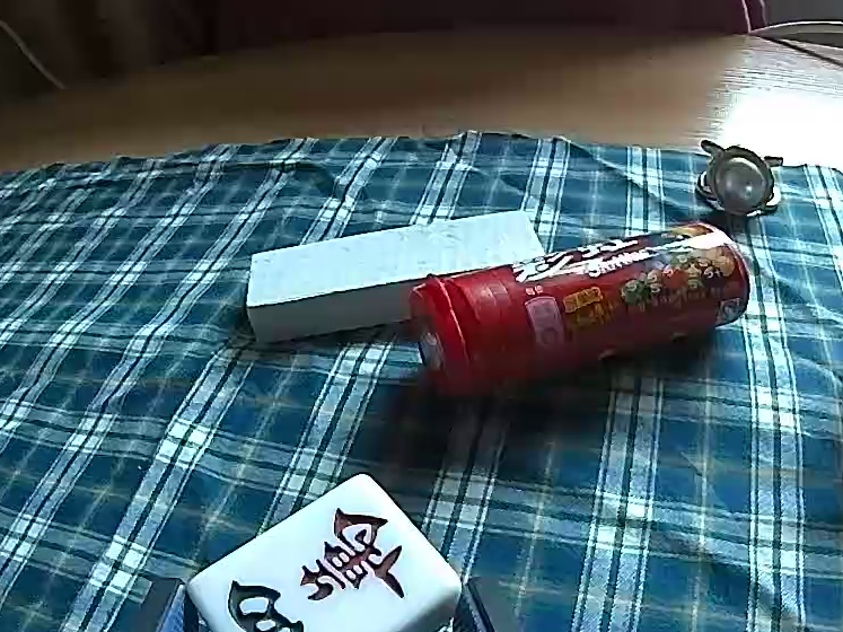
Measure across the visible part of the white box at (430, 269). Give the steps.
Real size ≈ 9.0 cm
Edges: (245, 301), (543, 251)
Size in the image = √((543 - 245)² + (301 - 251)²) = 302 px
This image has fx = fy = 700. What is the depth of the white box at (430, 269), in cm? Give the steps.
Distance = focal length · real size / size in the image = 700 · 9.0 / 302 = 20.9 cm
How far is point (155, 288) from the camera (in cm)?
25.1
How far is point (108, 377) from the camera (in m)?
0.219
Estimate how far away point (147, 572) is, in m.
0.164
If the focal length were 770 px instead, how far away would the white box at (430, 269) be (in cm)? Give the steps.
Distance = focal length · real size / size in the image = 770 · 9.0 / 302 = 22.9 cm
